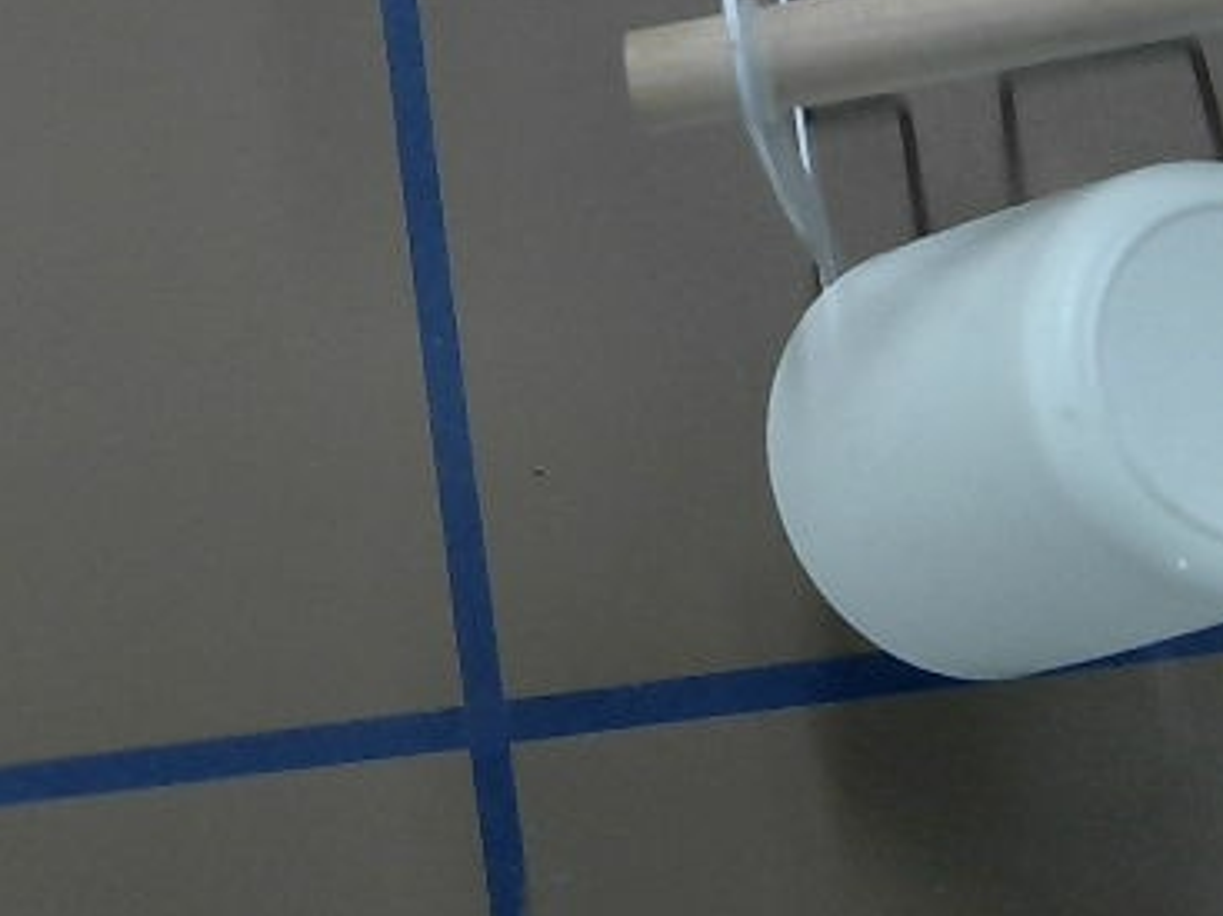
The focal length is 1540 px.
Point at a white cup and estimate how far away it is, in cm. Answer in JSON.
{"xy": [1114, 418], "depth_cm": 18.6}
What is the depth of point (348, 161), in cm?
38.8
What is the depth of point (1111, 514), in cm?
18.6
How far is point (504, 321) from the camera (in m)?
0.375
